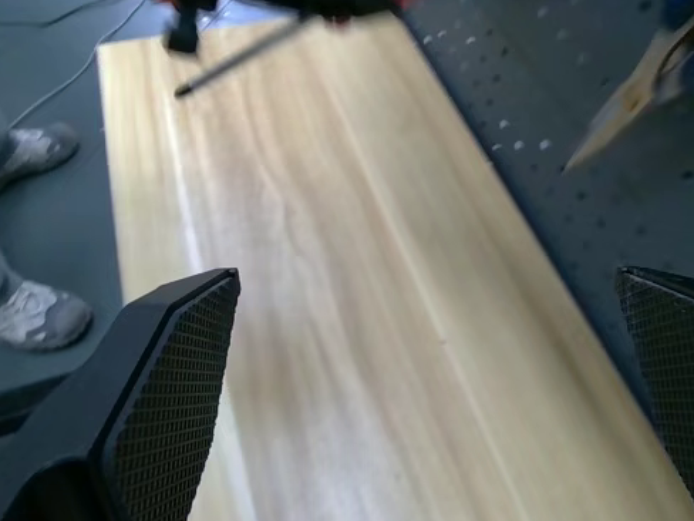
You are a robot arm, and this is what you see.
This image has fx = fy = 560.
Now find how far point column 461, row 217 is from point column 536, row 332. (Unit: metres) 0.10 metres
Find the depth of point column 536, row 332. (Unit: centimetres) 37 centimetres
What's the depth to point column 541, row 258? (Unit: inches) 16 inches
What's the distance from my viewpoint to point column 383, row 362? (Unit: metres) 0.36 metres
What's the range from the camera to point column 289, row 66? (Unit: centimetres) 52 centimetres
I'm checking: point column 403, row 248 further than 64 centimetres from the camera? Nope
